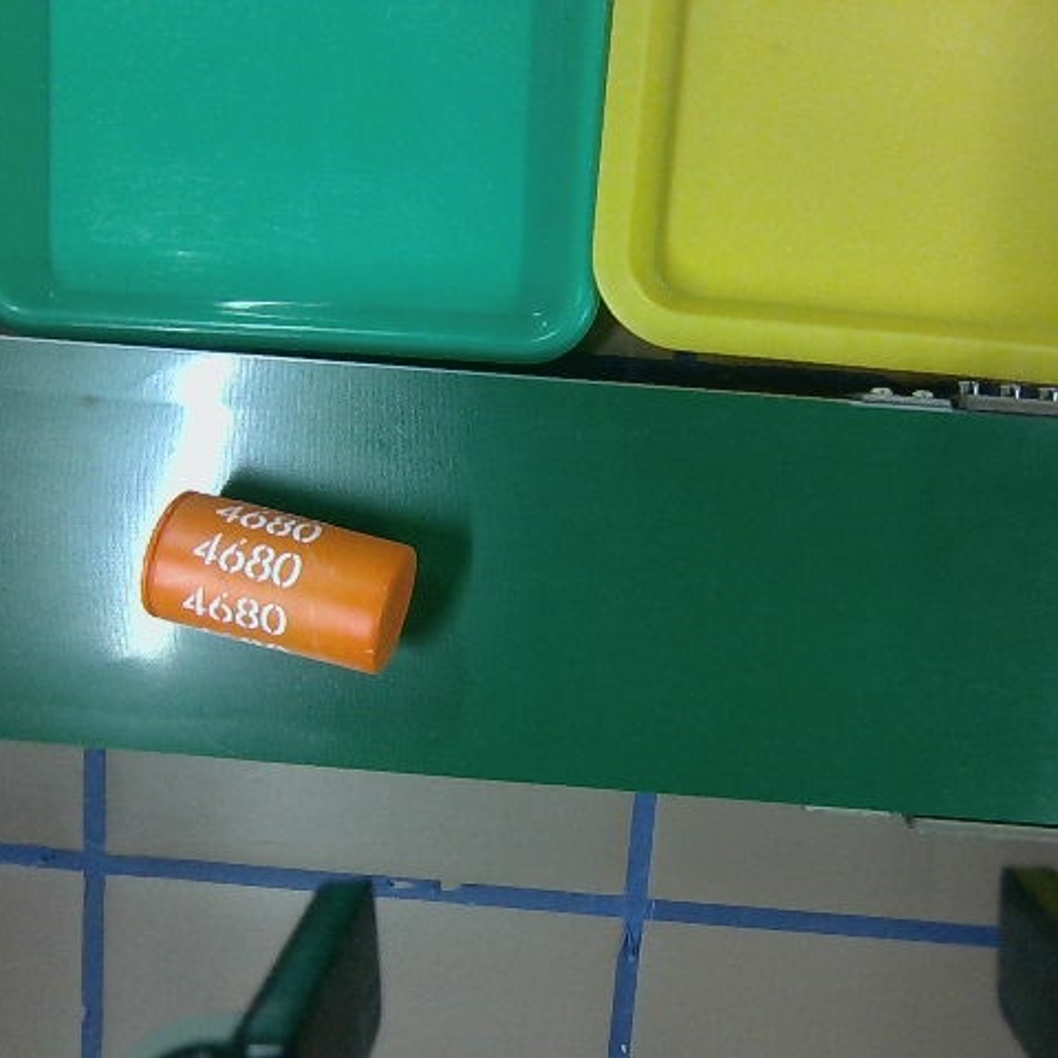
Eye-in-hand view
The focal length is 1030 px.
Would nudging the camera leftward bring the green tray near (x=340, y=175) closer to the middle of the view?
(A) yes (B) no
A
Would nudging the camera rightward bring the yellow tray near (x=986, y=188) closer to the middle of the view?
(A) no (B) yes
B
